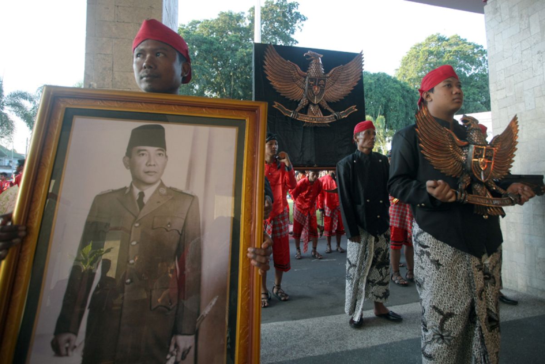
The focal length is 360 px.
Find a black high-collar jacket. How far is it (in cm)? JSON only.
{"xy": [433, 209], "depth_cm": 169.3}
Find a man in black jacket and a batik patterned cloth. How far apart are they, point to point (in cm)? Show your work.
Man in black jacket: pixel (366, 224), depth ≈ 263.3 cm
Batik patterned cloth: pixel (367, 271), depth ≈ 268.0 cm
Gap in the image plane ≈ 35.6 cm
Depth gap = 268.0 - 263.3 = 4.7 cm
Distance = √(gap in the image plane² + depth gap²) = √(35.6² + 4.7²) = 35.9 cm
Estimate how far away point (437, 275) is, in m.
1.672
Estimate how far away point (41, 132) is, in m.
1.096
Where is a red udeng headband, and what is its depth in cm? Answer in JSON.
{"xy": [163, 37], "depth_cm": 144.6}
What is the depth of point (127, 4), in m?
2.402
